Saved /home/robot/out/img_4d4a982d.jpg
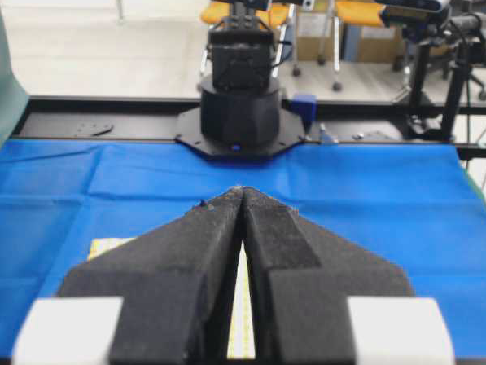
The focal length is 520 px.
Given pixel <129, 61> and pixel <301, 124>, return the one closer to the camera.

pixel <301, 124>

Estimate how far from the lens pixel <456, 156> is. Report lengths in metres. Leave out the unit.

0.80

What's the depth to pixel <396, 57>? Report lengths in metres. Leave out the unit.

3.37

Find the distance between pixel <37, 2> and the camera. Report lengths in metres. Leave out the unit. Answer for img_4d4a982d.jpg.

4.49

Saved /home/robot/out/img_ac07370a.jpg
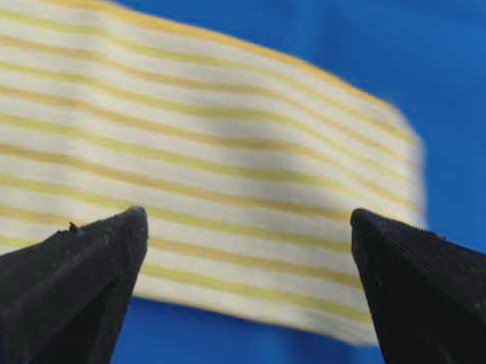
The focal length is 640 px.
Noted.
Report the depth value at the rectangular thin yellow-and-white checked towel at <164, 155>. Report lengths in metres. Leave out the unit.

0.29

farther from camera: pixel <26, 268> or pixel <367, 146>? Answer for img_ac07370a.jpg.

pixel <367, 146>

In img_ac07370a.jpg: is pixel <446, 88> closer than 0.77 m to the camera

yep

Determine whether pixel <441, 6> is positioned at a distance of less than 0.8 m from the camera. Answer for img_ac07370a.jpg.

yep

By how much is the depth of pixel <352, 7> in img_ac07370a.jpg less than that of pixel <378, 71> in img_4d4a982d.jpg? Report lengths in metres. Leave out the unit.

2.99

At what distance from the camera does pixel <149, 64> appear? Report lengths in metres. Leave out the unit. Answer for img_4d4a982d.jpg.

3.46

